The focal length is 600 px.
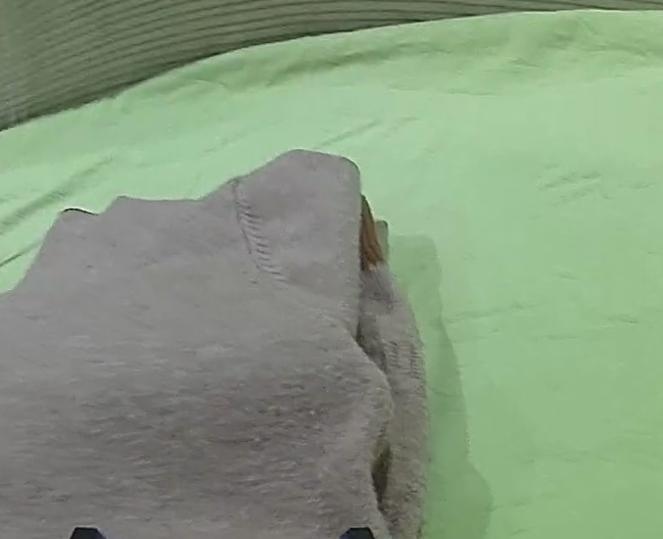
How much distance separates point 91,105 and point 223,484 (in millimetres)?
538

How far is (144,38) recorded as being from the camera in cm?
57.0

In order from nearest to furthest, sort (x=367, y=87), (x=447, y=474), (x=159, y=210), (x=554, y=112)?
(x=447, y=474)
(x=159, y=210)
(x=554, y=112)
(x=367, y=87)

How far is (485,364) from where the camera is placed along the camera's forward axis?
24.2 centimetres

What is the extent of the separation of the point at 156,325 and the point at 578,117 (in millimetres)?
322

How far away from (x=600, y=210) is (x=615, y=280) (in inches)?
2.42

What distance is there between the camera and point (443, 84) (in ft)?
1.546

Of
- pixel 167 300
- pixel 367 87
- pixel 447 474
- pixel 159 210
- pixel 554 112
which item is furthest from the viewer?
pixel 367 87

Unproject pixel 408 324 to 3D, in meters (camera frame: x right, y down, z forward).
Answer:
(0.032, 0.022, 0.253)

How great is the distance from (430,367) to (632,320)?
0.310ft

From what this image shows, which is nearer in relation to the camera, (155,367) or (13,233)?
(155,367)

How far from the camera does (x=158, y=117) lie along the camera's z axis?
21.51 inches

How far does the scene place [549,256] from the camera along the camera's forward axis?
291 mm

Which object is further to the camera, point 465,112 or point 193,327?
point 465,112

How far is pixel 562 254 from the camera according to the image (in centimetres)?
29.0

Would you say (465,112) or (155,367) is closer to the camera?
(155,367)

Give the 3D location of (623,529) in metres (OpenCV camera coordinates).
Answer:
(0.097, 0.076, 0.166)

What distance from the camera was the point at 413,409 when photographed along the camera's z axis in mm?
216

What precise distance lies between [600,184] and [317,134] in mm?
212

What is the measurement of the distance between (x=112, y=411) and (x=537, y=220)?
0.772 ft

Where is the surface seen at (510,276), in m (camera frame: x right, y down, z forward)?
(0.086, 0.001, 0.284)

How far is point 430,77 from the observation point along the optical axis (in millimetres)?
483

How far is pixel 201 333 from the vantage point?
224mm
